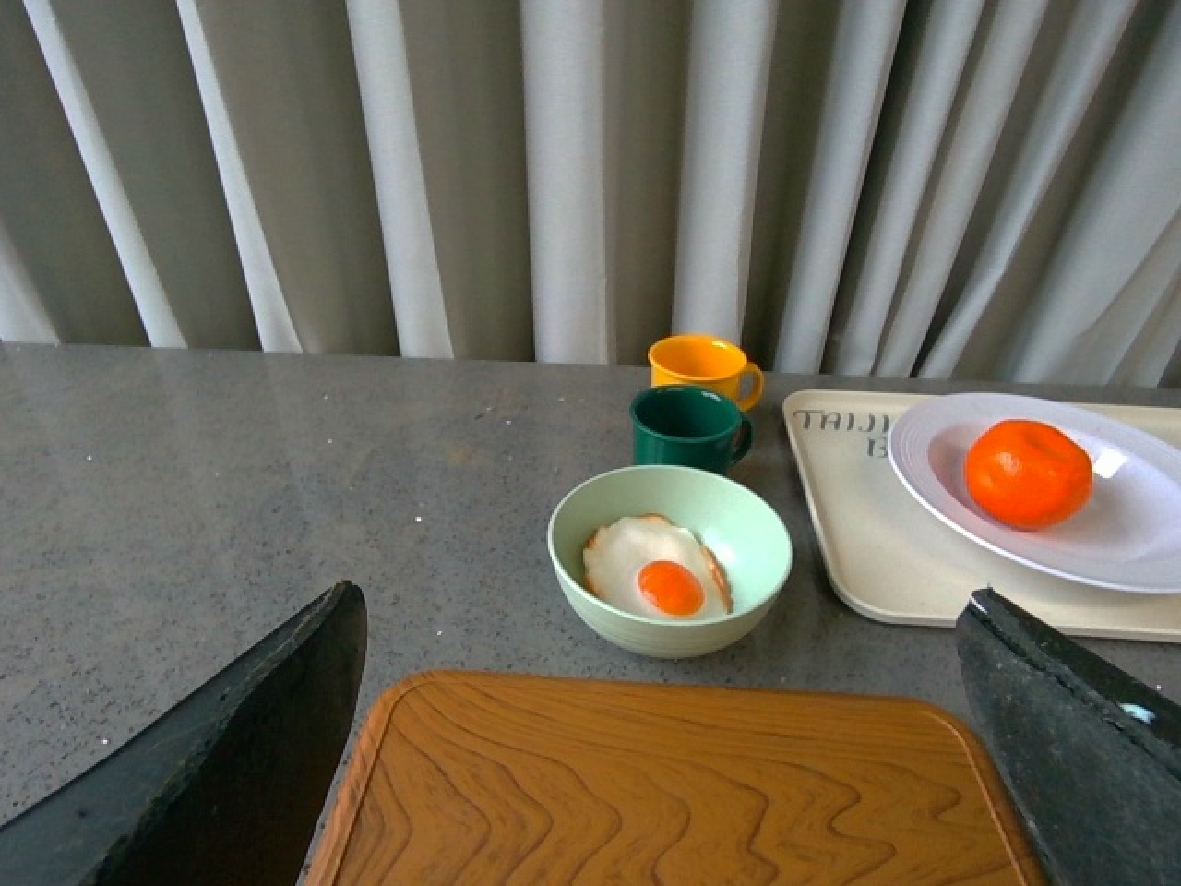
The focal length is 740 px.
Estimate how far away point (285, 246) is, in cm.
64.0
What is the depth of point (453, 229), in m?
0.635
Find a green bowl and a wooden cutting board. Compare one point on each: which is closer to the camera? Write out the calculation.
Green bowl: at (748, 556), depth ≈ 42.6 cm
Wooden cutting board: at (665, 785), depth ≈ 32.2 cm
Compare the depths: 32.2 < 42.6
Answer: wooden cutting board
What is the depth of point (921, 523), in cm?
50.1
